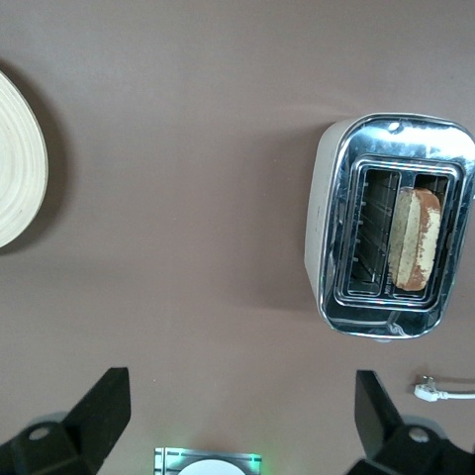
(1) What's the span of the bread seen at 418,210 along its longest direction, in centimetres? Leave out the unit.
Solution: 10.5
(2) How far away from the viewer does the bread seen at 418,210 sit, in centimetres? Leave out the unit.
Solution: 37.7
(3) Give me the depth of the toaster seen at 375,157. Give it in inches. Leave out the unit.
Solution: 15.4
